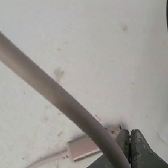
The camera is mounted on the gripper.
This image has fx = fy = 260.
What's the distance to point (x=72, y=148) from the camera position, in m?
Around 0.211 m.
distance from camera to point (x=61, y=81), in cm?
About 23.8 cm from the camera.
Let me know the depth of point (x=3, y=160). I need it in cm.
That's 24.7 cm.
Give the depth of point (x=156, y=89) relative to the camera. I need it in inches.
Maybe 7.6 in.
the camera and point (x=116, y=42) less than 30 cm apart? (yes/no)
Yes.
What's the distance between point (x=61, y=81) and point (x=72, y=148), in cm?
Close to 6.1 cm.
